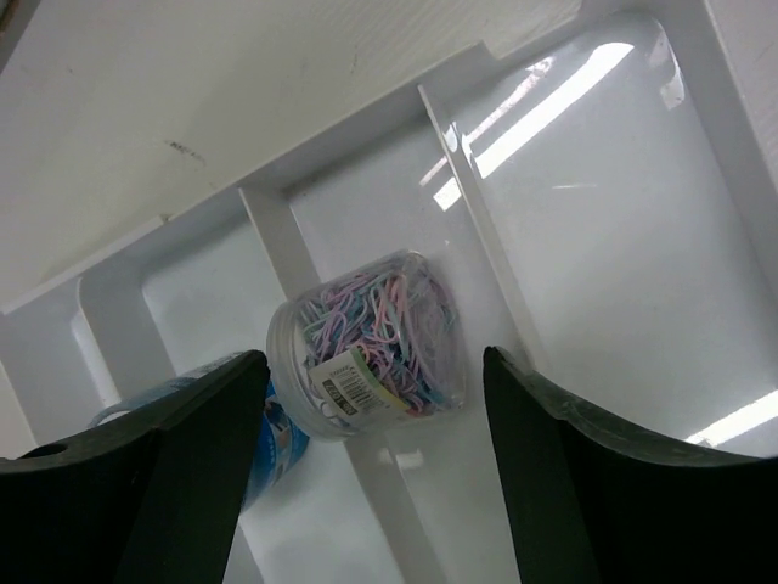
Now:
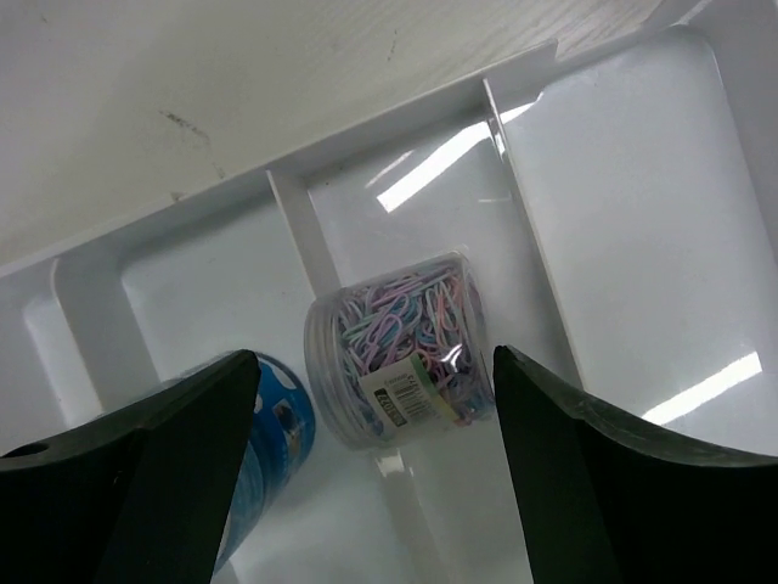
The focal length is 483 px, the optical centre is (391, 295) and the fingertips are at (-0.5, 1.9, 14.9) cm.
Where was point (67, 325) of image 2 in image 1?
[92, 334]
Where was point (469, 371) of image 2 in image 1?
[410, 363]
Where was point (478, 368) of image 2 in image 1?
[419, 360]
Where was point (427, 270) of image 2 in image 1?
[373, 269]
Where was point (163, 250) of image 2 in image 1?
[174, 263]
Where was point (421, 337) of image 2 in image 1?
[367, 332]
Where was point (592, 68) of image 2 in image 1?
[544, 58]
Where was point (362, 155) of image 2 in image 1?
[334, 165]
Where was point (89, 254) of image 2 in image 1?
[108, 272]
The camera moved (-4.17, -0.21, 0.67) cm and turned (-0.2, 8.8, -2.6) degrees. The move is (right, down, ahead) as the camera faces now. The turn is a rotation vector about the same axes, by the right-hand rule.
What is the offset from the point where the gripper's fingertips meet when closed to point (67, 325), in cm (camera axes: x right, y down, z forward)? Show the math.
Same point in image 1: (92, 334)
Lens distortion: small
Without the rotation = (92, 334) rotated by (0.2, -8.8, 2.6) degrees = (-24, 320)
Parallax in x = -24 - 67 = -91 px
Pixels from centre = -24 - 391 = -415 px
Depth = (focal length * move right - pixels from centre * move ahead) / parallax = (483 * (-4.17) - (-415) * 0.67) / (-91) = (-2014.11 - (-278.05)) / (-91) = -1736.06 / (-91) = 19.1 cm
Right of the camera ≈ -13.0 cm
Down from the camera ≈ 1.2 cm
Offset = (right, down, depth) - fingertips = (-13.0, 1.2, 19.1) - (-0.5, 1.9, 14.9) = (-12.5, -0.7, 4.2) cm
Is that point where the fingertips would close? no
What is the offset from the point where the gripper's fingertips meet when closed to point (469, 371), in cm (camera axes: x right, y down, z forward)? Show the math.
Same point in image 1: (410, 363)
Lens distortion: small
Without the rotation = (410, 363) rotated by (0.2, -8.8, 2.6) degrees = (333, 361)
Parallax in x = 333 - 469 = -136 px
Pixels from centre = 333 - 391 = -58 px
Depth = (focal length * move right - pixels from centre * move ahead) / parallax = (483 * (-4.17) - (-58) * 0.67) / (-136) = (-2014.11 - (-38.86)) / (-136) = -1975.25 / (-136) = 14.5 cm
Right of the camera = (x - centre x) * depth / focal length = (469 - 391) * 14.5 / 483 = 2.3 cm
Down from the camera = (y - centre y) * depth / focal length = (371 - 295) * 14.5 / 483 = 2.3 cm
Offset = (right, down, depth) - fingertips = (2.3, 2.3, 14.5) - (-0.5, 1.9, 14.9) = (2.8, 0.4, -0.4) cm
Is that point where the fingertips would close? maybe
